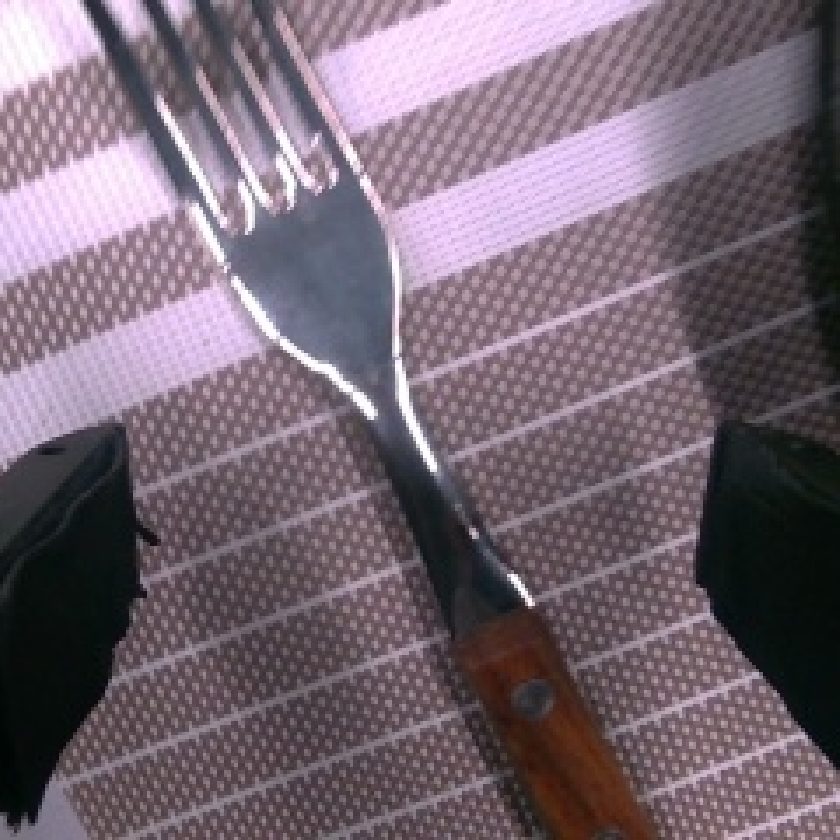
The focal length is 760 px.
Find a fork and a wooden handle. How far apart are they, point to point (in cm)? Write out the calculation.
Fork: pixel (295, 225), depth: about 10.8 cm
Wooden handle: pixel (561, 757), depth: about 12.0 cm
Offset across the image: about 9.1 cm
Depth offset = 12.0 - 10.8 = 1.2 cm
Straight-line distance = sqrt(offset across the image^2 + depth offset^2) = sqrt(9.1^2 + 1.2^2) = 9.2 cm
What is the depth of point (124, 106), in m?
0.105
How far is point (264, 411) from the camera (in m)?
0.113
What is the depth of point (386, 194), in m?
0.108
